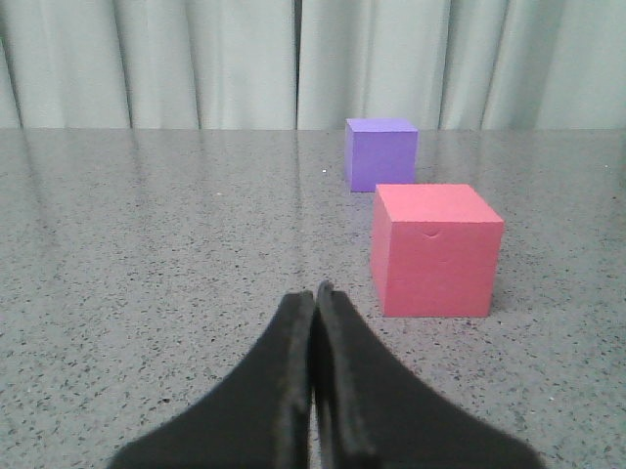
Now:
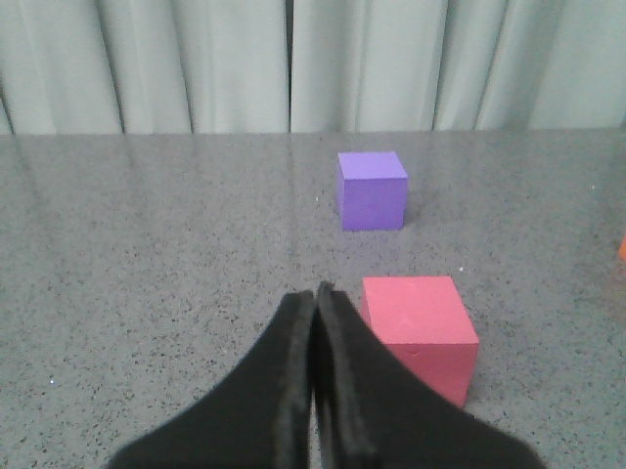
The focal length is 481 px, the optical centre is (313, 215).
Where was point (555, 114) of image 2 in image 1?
[560, 115]
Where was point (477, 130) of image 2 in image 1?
[484, 129]
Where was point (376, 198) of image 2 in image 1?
[385, 155]
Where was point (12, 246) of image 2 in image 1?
[10, 199]
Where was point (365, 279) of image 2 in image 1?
[377, 185]
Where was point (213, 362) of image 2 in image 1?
[214, 280]
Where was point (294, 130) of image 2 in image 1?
[301, 127]
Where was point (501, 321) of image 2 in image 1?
[523, 254]
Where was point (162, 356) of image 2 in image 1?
[160, 275]
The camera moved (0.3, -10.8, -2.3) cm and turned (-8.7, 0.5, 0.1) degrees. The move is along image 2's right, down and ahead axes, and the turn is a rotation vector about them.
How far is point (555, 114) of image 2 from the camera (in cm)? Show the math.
Same point in image 1: (560, 115)
Lens distortion: small
Without the rotation = (560, 115) rotated by (8.7, -0.5, -0.1) degrees = (565, 36)
Parallax in y = 36 - 114 = -78 px
Pixels from centre = 36 - 215 = -179 px
Depth = (focal length * move down - pixels from centre * move ahead) / parallax = (481 * (-10.8) - (-179) * (-2.3)) / (-78) = (-5194.8 - 411.7) / (-78) = -5606.5 / (-78) = 71.9 cm
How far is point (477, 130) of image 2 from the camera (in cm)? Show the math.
Same point in image 1: (484, 129)
Lens distortion: small
Without the rotation = (484, 129) rotated by (8.7, -0.5, -0.1) degrees = (486, 51)
Parallax in y = 51 - 130 = -79 px
Pixels from centre = 51 - 215 = -164 px
Depth = (focal length * move down - pixels from centre * move ahead) / parallax = (481 * (-10.8) - (-164) * (-2.3)) / (-79) = (-5194.8 - 377.2) / (-79) = -5572 / (-79) = 70.5 cm
